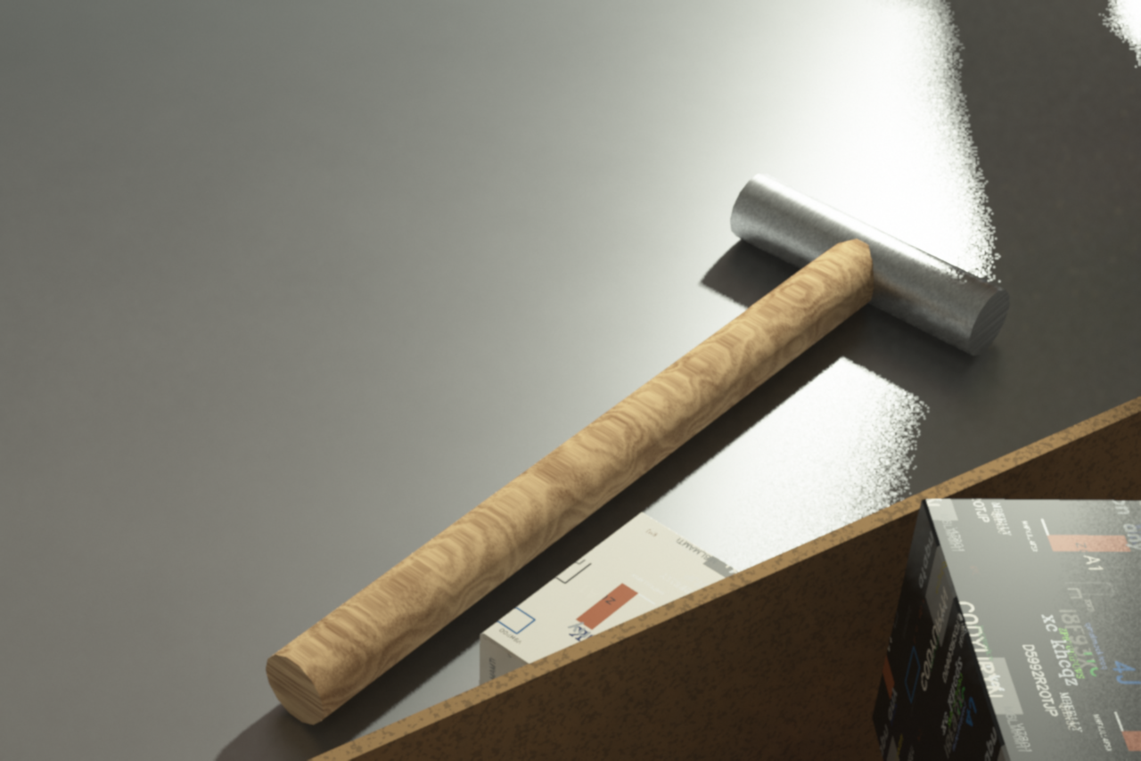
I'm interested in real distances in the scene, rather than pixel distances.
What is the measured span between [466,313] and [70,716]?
237 mm

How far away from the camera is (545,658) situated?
0.58 metres

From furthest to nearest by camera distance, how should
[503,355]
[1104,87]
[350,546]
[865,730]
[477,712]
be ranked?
[1104,87], [503,355], [350,546], [865,730], [477,712]

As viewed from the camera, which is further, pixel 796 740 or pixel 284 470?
pixel 284 470

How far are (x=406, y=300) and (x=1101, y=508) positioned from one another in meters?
0.37

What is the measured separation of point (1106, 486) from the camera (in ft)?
2.23

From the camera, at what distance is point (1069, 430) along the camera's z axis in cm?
65.9

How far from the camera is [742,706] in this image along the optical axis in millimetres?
638

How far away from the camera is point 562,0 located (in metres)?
1.07

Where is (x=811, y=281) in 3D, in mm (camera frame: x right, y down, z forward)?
(88, -36, 869)

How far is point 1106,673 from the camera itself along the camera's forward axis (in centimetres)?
53.8

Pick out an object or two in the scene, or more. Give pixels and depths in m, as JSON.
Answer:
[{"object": "hammer", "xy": [641, 431], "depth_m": 0.803}]

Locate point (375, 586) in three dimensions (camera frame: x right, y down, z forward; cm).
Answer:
(-6.0, 6.4, 73.8)

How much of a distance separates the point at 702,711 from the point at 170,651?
0.657 feet

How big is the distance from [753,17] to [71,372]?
37.2 cm

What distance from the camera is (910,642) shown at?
0.59 metres

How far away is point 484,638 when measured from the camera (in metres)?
0.71

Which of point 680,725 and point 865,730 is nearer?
point 680,725
